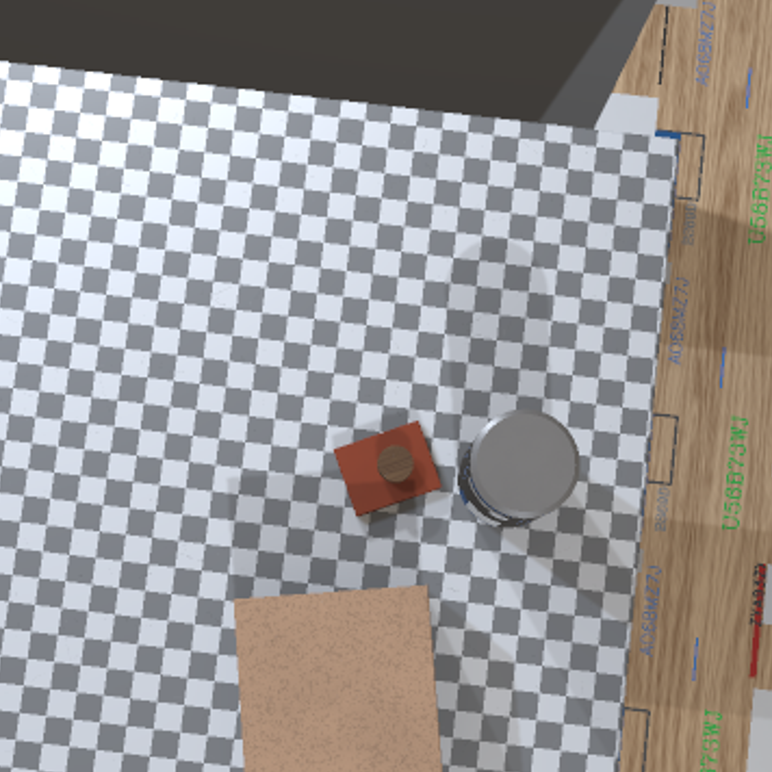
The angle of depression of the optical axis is 79 degrees.
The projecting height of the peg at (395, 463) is 0.011 meters.
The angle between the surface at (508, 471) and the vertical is 90 degrees.
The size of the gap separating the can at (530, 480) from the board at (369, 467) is 0.013 meters.
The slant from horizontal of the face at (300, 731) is 0 degrees.
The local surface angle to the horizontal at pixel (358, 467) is 0 degrees.
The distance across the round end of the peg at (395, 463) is 0.027 meters.
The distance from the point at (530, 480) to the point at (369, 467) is 0.148 meters.
